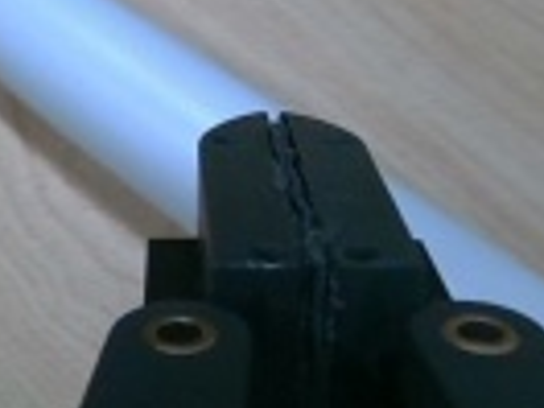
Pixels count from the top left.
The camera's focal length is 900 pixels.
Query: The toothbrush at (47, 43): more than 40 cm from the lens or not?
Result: Nope
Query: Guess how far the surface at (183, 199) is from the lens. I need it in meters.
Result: 0.132 m
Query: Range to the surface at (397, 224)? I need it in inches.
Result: 3.4 in
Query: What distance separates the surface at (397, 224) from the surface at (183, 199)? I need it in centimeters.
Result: 5.3 cm
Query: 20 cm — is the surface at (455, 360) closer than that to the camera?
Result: Yep
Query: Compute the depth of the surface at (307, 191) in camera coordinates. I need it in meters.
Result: 0.090 m
